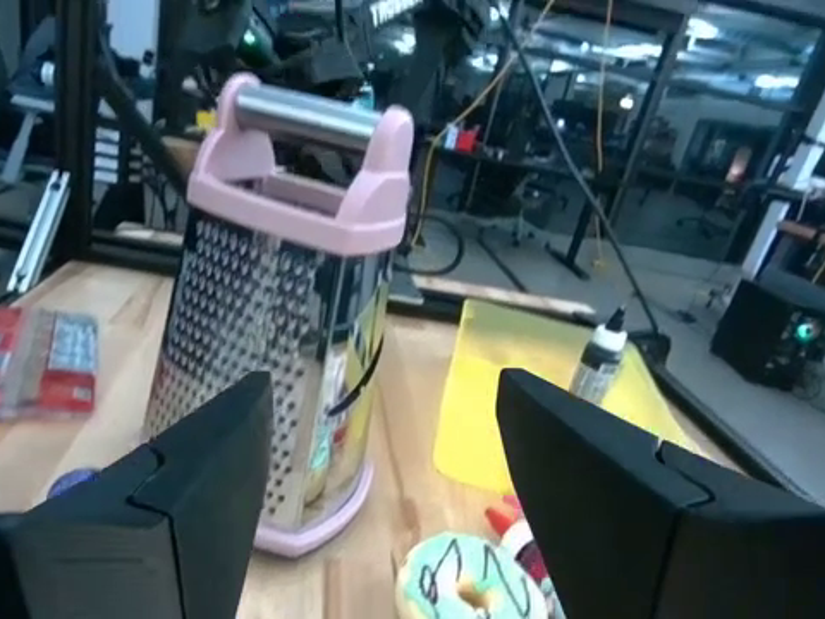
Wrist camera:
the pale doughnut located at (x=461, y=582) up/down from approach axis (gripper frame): 8 inches down
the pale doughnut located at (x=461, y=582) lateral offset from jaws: 2 inches right
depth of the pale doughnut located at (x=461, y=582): 12 inches
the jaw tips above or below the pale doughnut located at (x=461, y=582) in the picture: above
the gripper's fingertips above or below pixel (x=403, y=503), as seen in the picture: above
